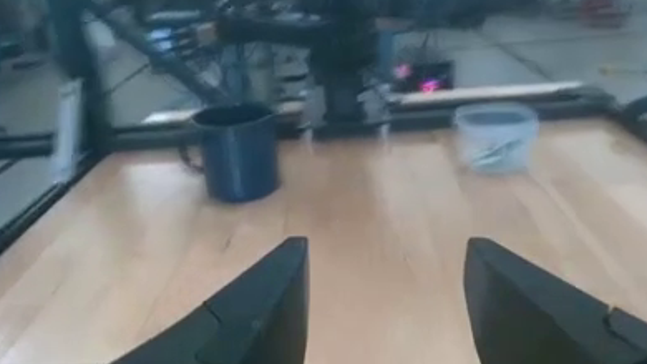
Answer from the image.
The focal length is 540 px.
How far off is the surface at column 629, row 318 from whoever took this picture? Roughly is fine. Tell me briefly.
The camera is 7 cm from the surface at column 629, row 318.
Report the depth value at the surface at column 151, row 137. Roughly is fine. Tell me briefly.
It's about 81 cm away.
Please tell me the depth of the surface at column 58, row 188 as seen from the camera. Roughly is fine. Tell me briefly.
Roughly 69 cm.
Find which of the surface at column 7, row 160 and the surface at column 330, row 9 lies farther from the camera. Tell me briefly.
The surface at column 7, row 160 lies farther out.
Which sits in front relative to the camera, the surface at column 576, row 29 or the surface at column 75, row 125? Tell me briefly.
The surface at column 75, row 125 is closer.
